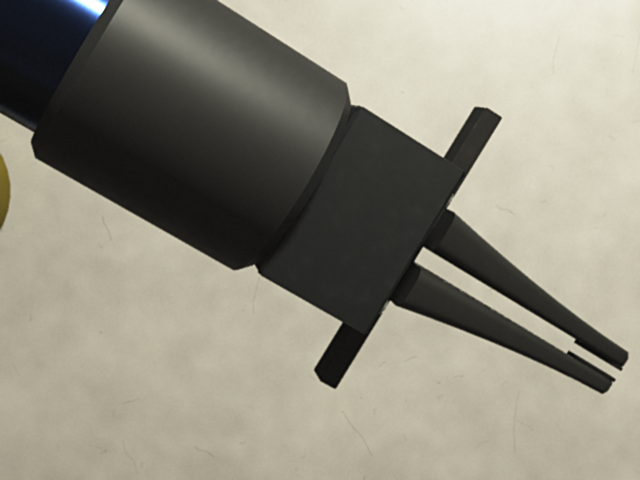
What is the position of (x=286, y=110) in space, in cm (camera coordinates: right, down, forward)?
(-0.8, -3.2, 24.8)

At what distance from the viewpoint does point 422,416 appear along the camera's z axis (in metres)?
0.53

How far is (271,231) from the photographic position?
0.25 metres

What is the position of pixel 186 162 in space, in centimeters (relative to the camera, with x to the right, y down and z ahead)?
(-3.3, -1.9, 24.4)

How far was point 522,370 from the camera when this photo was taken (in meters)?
0.54

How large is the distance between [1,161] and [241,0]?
6.08 inches

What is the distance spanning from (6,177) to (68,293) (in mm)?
70

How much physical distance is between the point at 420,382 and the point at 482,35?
7.51 inches

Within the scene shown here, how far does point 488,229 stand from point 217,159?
0.32m

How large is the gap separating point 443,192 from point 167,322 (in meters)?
0.30

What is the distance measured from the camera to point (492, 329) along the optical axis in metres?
0.29

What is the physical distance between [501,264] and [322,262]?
0.05 meters

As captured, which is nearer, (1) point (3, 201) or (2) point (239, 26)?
(2) point (239, 26)

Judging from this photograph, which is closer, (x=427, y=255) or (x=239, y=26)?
(x=239, y=26)

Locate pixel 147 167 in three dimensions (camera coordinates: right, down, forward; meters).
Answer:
(-0.043, -0.018, 0.245)

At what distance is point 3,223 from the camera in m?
0.53

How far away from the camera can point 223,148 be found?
24.4 cm

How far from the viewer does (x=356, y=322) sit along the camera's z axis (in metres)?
0.27

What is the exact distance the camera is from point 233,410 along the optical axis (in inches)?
20.97

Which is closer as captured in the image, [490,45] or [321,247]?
[321,247]

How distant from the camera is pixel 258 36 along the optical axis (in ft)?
0.84
